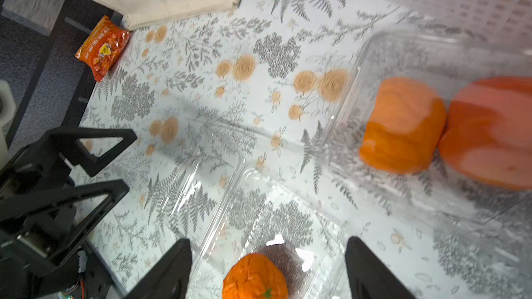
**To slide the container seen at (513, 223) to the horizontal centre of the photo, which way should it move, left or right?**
left

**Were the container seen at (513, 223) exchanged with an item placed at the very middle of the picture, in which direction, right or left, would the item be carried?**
right

